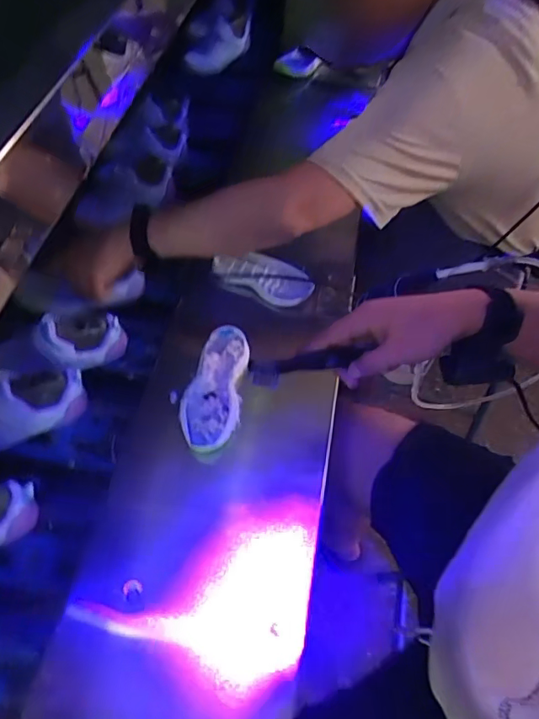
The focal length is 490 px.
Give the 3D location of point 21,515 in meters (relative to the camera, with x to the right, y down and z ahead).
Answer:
(-0.273, 0.172, 0.545)

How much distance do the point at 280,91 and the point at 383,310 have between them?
0.800 metres

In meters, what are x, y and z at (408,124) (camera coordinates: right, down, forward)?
(0.160, -0.271, 0.570)

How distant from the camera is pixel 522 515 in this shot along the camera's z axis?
397mm

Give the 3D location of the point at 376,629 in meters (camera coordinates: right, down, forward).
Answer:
(0.251, 0.631, 1.156)

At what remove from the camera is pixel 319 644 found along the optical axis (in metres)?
1.121

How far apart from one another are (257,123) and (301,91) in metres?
0.140

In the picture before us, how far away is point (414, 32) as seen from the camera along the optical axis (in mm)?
600

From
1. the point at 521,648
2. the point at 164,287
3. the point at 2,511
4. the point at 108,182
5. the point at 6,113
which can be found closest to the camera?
the point at 521,648

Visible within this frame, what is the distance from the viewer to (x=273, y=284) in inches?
28.41

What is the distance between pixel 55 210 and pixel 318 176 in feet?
1.227

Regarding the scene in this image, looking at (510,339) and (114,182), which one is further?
(114,182)

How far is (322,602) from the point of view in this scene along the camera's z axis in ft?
3.761

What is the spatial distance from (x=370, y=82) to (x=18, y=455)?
0.955 m

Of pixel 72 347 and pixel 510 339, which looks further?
pixel 72 347

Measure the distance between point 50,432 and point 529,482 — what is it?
55.4 centimetres

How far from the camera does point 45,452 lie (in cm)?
64.6

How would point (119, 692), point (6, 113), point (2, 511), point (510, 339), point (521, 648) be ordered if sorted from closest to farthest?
1. point (521, 648)
2. point (510, 339)
3. point (2, 511)
4. point (119, 692)
5. point (6, 113)

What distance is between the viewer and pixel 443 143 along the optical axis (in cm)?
59.8

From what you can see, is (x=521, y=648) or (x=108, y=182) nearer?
(x=521, y=648)

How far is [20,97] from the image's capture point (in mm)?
1048

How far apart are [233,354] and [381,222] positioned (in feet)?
0.867

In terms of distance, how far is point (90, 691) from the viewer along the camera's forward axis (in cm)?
58.9
